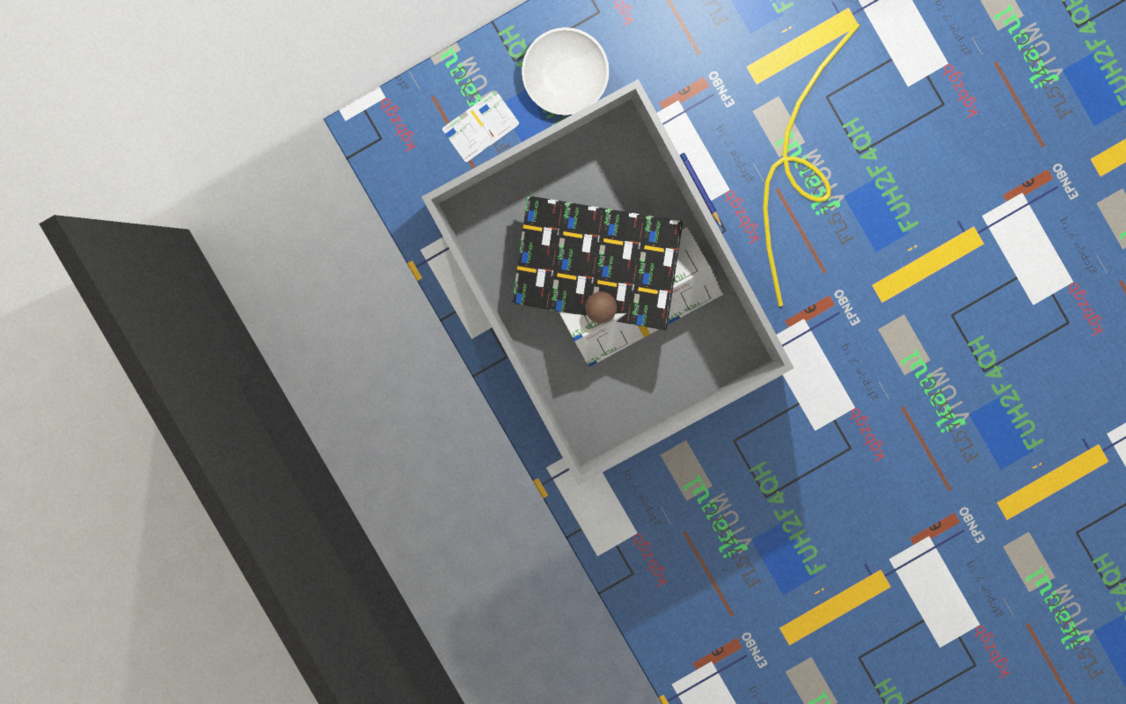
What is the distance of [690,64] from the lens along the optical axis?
12.264ft

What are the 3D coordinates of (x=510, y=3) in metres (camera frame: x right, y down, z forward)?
(-0.079, -0.523, 4.344)

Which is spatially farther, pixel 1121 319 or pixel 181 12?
pixel 181 12

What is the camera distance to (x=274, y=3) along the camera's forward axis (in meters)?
4.344

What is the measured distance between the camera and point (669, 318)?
3.697 meters

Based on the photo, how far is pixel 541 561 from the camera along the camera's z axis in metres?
4.368

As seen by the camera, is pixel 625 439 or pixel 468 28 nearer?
pixel 625 439

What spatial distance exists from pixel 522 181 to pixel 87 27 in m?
0.936

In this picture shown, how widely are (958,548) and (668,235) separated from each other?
569mm

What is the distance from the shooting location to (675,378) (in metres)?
3.747

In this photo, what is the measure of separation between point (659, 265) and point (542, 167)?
225mm

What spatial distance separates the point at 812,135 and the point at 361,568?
0.911 metres

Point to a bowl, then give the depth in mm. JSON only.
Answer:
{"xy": [565, 70], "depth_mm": 3734}

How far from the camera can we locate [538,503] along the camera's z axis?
14.323 feet

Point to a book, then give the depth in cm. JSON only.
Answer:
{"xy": [597, 260], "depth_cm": 364.9}

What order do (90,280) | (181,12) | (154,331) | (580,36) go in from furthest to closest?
(181,12) → (580,36) → (154,331) → (90,280)

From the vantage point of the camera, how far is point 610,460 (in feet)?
11.589

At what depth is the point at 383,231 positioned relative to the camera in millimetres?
4354

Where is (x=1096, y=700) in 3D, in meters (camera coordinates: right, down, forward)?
(0.693, 0.453, 3.762)
